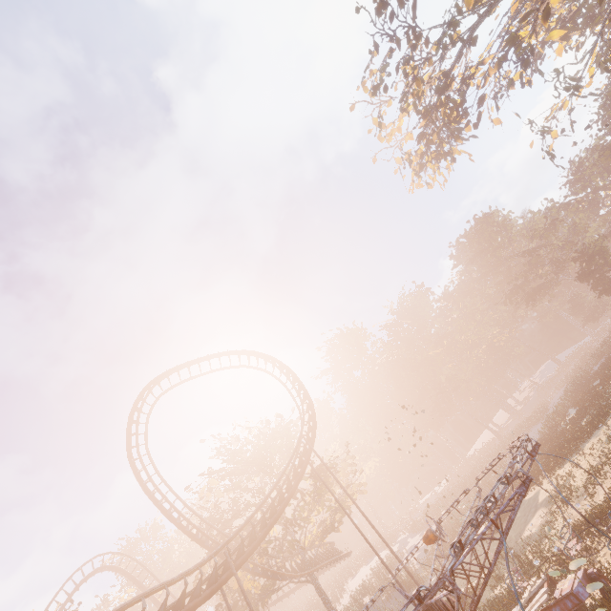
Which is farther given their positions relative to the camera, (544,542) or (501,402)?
(501,402)

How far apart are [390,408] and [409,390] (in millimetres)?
5505

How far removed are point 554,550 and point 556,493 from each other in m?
6.47

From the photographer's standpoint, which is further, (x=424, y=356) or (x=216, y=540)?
(x=424, y=356)

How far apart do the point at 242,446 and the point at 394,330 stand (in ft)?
174

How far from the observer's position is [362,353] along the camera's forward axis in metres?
74.0

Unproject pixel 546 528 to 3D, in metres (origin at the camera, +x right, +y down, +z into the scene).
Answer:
(6.22, 5.75, 7.88)

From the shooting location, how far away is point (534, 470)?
883 inches

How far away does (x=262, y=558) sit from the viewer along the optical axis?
23.7 m

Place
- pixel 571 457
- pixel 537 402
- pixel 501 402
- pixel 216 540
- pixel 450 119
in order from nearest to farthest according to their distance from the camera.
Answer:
pixel 571 457
pixel 216 540
pixel 450 119
pixel 501 402
pixel 537 402

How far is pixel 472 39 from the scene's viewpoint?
21359mm

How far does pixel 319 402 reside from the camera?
6662 cm

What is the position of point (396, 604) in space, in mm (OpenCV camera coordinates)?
(8128, 26681, 27234)

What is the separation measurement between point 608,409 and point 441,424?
43446 mm

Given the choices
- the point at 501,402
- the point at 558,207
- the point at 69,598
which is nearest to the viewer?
the point at 69,598

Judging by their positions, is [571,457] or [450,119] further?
[450,119]

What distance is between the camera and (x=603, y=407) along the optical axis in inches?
772

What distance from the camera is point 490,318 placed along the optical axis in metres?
64.9

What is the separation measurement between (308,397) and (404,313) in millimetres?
52687

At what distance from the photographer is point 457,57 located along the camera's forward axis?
22094 millimetres

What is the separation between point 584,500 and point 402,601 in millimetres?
19846

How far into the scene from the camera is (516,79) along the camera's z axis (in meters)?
24.3

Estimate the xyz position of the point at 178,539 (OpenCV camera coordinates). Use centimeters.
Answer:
(-2484, 4567, 5953)
